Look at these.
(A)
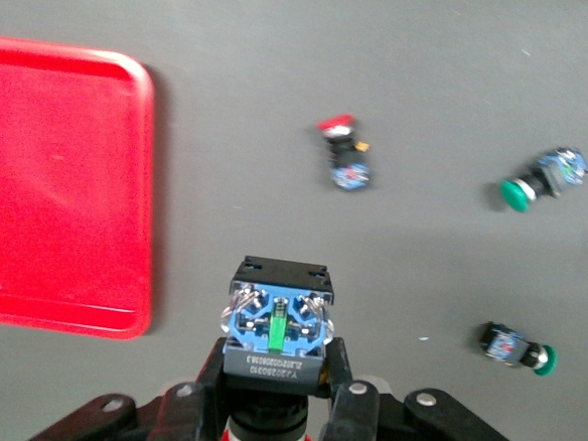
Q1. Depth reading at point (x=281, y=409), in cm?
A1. 13.5cm

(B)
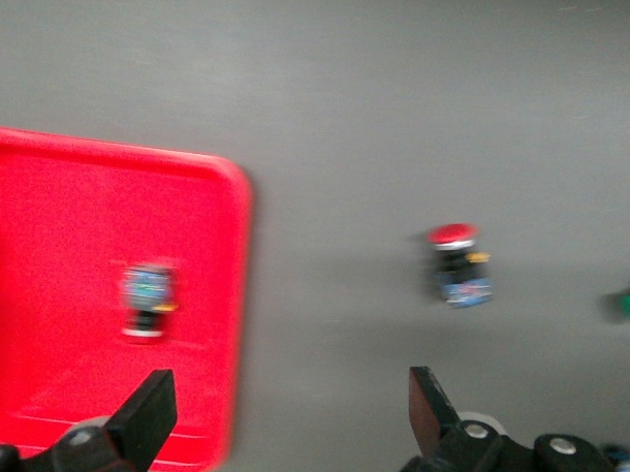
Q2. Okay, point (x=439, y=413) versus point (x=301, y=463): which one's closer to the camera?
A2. point (x=439, y=413)

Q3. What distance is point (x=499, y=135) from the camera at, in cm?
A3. 37.3cm

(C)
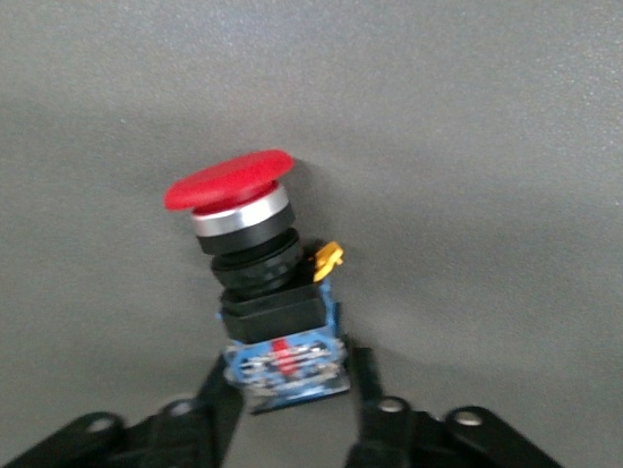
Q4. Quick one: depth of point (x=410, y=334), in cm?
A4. 15.2cm

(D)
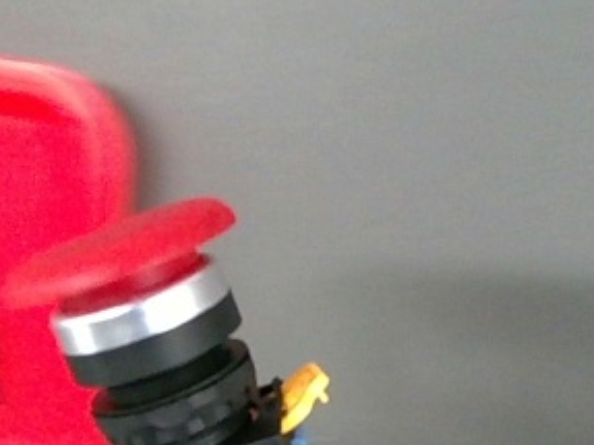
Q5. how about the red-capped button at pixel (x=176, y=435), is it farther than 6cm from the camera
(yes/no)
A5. yes

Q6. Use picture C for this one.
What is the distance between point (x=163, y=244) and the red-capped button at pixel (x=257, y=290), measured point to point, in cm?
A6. 4.5cm

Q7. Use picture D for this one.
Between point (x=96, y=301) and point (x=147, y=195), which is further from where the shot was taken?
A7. point (x=147, y=195)

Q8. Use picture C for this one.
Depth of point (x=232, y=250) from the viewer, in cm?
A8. 12.1cm

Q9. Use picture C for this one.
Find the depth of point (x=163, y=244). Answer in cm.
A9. 15.0cm

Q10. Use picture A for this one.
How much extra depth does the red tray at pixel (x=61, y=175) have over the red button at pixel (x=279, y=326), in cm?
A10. 33.4cm

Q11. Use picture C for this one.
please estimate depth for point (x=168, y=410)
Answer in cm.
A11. 11.8cm

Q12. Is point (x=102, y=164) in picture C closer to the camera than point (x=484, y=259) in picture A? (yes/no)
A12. yes

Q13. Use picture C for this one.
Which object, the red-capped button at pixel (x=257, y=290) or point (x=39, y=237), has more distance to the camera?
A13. point (x=39, y=237)

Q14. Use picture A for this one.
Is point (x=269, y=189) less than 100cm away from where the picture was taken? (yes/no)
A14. yes

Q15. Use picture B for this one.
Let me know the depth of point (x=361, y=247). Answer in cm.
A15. 39.4cm

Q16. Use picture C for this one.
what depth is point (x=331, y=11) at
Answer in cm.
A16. 12.7cm

